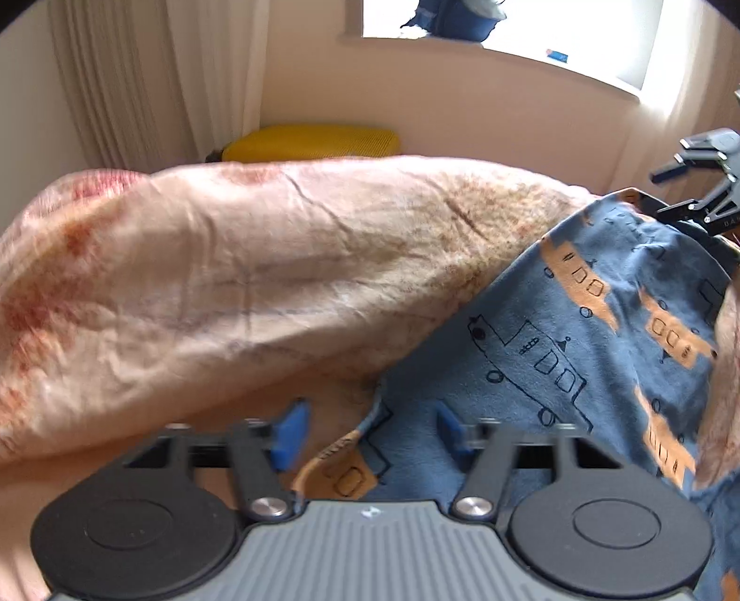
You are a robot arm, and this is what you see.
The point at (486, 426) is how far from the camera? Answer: around 3.7 in
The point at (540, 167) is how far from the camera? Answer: around 56.6 in
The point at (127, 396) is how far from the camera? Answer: around 5.8 in
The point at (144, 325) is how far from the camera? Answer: around 6.2 in
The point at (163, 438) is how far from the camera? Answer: around 3.2 in
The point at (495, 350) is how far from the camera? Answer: around 7.7 in
